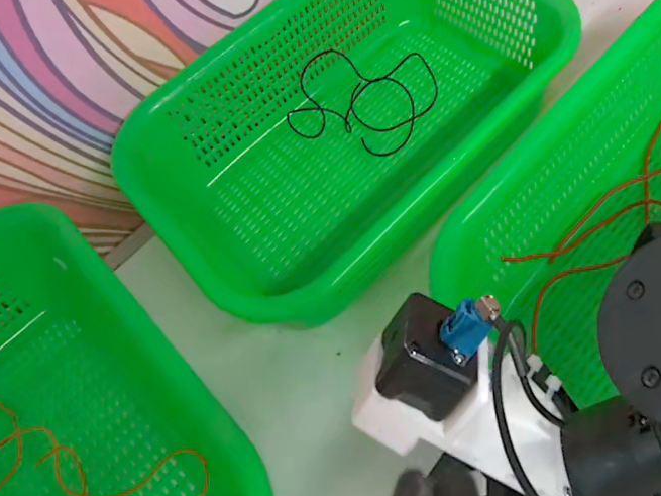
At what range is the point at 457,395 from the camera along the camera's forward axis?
0.256 metres

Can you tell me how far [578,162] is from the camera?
1.673 ft

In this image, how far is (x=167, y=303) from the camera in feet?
2.048

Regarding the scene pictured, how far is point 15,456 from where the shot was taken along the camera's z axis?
0.587m

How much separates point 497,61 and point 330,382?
326 millimetres

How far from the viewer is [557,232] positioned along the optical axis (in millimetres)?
528

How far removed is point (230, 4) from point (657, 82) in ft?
1.300

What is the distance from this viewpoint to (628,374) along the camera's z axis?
208 mm

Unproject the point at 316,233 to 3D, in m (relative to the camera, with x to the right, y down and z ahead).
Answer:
(-0.008, -0.015, 0.611)

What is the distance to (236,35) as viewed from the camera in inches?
24.75

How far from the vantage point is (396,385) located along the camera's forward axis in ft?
0.842

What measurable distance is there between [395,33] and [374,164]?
0.163 metres

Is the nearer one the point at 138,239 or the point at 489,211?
the point at 489,211

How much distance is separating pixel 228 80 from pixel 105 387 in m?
0.263

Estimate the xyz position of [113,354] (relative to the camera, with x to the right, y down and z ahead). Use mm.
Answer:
(-170, 75, 608)

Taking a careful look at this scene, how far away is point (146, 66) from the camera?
621 millimetres

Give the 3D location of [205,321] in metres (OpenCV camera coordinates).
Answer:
(-0.098, 0.052, 0.603)

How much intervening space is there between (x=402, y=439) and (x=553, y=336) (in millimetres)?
266

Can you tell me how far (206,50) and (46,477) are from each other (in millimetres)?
342

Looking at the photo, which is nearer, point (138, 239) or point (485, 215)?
point (485, 215)
